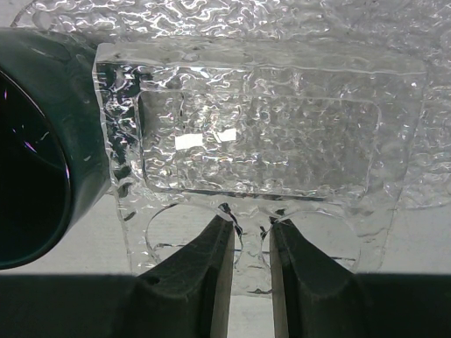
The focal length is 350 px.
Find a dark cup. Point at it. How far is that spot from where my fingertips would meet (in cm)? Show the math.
Where the fingertips would meet: pixel (251, 217), depth ≈ 14.9 cm
Dark cup: pixel (43, 158), depth ≈ 19.6 cm
Ahead = object depth - fingertip depth = 19.6 - 14.9 = 4.7 cm
Right of the fingertips ≈ -12.1 cm
Down from the fingertips ≈ -2.8 cm
Distance = sqrt(ahead^2 + right^2 + down^2) = sqrt(4.7^2 + (-12.1)^2 + (-2.8)^2) = 13.3 cm
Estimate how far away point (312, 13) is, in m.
0.170
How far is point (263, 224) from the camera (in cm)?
13.0
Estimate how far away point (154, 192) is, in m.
0.125
